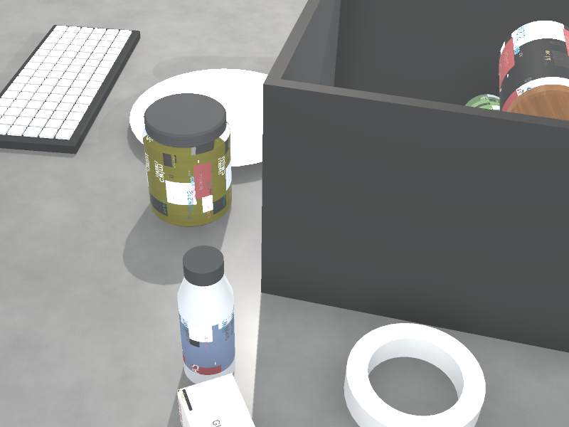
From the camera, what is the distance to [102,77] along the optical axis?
0.938m

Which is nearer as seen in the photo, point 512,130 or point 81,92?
point 512,130

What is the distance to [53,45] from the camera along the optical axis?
3.299 feet

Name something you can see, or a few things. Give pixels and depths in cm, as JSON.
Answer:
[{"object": "bottle", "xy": [206, 315], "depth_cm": 53.4}]

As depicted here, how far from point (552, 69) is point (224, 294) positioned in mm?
322

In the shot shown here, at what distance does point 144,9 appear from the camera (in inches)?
44.99

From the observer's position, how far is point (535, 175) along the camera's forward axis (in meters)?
0.524

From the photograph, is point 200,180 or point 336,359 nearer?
point 336,359

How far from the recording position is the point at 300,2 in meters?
1.181

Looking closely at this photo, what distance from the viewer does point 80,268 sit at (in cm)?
68.9

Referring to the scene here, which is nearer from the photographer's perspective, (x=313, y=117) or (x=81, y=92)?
(x=313, y=117)

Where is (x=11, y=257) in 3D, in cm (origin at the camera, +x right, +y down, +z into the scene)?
(-26.6, 4.2, 69.8)

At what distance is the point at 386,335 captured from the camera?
1.980 ft

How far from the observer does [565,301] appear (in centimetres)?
59.1

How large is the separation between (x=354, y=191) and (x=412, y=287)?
0.111 m

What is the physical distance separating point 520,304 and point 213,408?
0.271 meters

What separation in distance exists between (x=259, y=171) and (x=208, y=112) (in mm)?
137

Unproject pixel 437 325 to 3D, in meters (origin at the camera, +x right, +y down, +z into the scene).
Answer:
(0.137, 0.100, 0.643)
